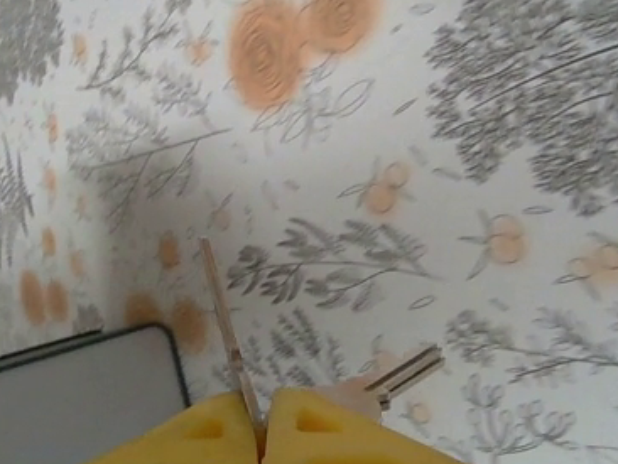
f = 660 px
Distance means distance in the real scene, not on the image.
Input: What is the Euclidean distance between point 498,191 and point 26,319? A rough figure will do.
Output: roughly 15 inches
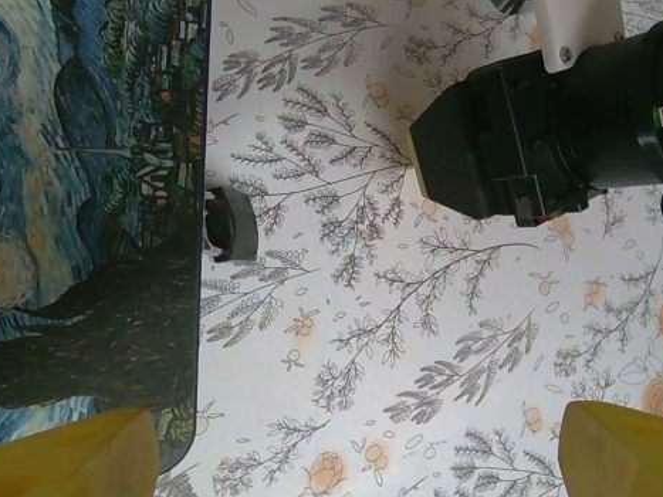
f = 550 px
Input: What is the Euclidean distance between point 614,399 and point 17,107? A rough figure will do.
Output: roughly 14 inches
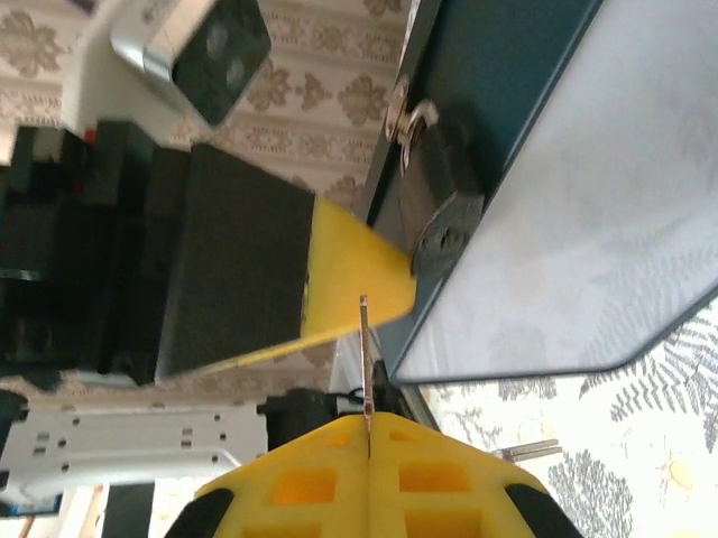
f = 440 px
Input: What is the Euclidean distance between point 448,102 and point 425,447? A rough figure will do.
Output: roughly 4 inches
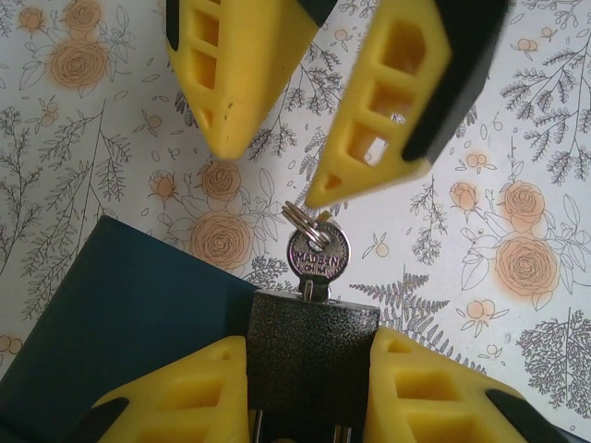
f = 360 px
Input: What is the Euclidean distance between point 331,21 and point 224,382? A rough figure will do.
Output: roughly 11 inches
